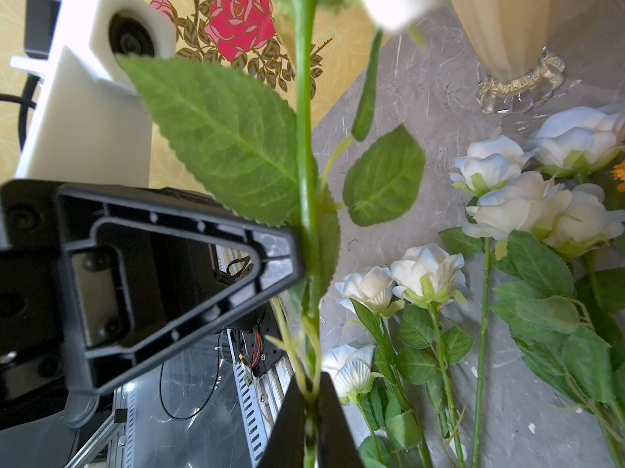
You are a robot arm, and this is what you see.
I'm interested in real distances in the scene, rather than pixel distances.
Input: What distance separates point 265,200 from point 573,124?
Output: 12.4 inches
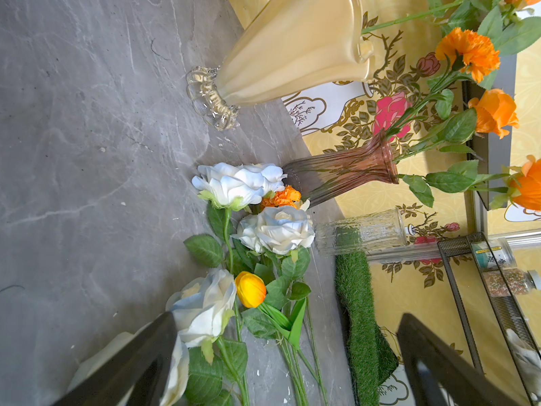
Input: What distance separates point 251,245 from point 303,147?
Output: 16.4 inches
